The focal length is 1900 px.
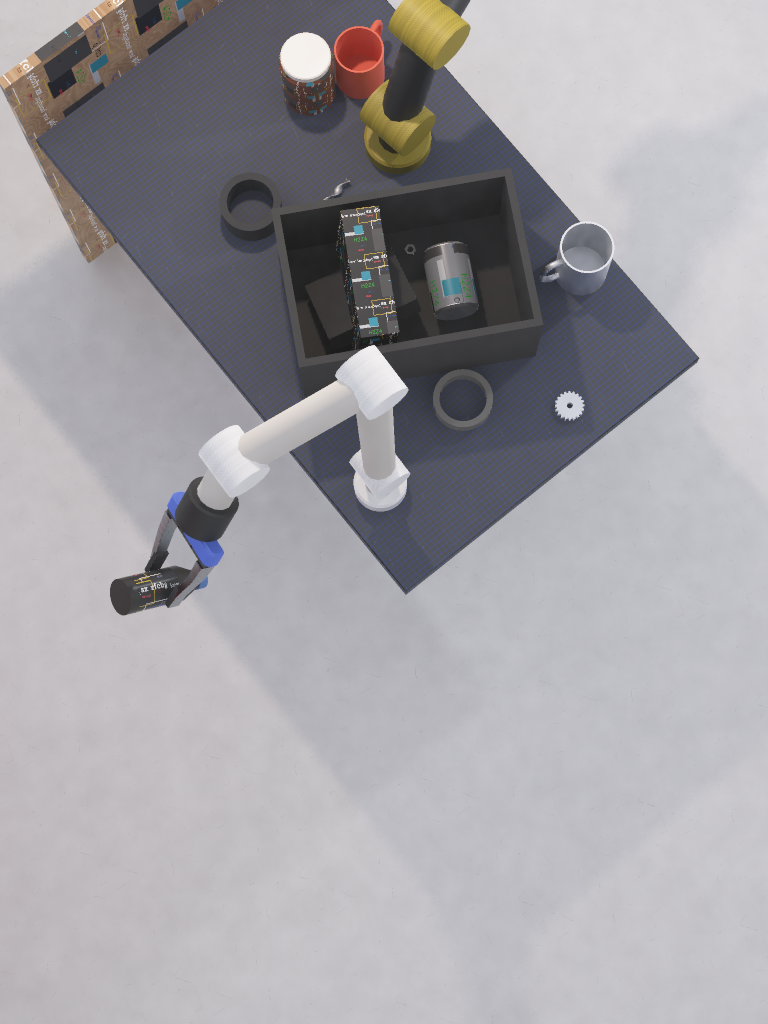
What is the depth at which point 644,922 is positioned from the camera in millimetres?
3482

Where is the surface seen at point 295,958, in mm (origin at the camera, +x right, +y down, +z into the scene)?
(-162, 817, 3474)

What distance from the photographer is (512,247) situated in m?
3.02

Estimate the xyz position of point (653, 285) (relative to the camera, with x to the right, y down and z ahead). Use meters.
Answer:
(0.530, -0.445, 3.730)

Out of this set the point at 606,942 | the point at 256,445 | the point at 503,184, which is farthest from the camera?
the point at 606,942

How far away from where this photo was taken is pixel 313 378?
2.97m

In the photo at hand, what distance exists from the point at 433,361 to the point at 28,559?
104.0cm

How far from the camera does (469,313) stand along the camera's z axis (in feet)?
10.05

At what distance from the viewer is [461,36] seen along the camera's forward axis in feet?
9.32

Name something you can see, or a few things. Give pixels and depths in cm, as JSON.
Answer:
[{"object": "mug", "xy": [360, 60], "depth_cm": 317.7}, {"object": "bottle", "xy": [147, 589], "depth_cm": 260.2}]

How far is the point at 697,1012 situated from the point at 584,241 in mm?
1419

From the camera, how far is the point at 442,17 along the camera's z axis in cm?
280.9

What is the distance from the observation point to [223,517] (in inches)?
98.47

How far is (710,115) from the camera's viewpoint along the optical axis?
12.472 feet

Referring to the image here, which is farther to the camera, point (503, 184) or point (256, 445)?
point (503, 184)

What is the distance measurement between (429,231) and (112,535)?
938mm

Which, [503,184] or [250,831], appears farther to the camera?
[250,831]

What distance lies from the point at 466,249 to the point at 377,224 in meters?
0.20
